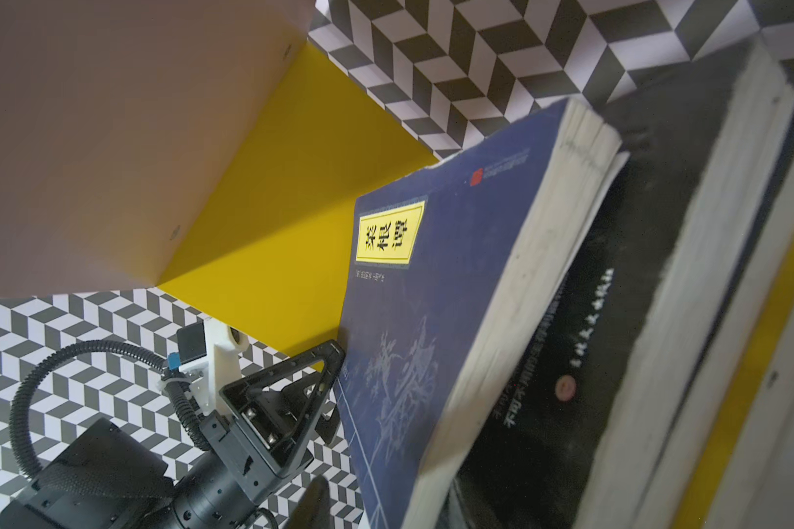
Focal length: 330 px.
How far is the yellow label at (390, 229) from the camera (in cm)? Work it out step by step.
True size ≈ 3.0 cm
Edges: (387, 263), (392, 208)
Apparent size = √((392 - 387)² + (263 - 208)²) = 55 px
Depth = focal length · true size / apparent size = 330 · 3.0 / 55 = 18.0 cm
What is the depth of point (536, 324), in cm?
7.8
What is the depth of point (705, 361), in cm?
7.3
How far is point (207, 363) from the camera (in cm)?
25.3
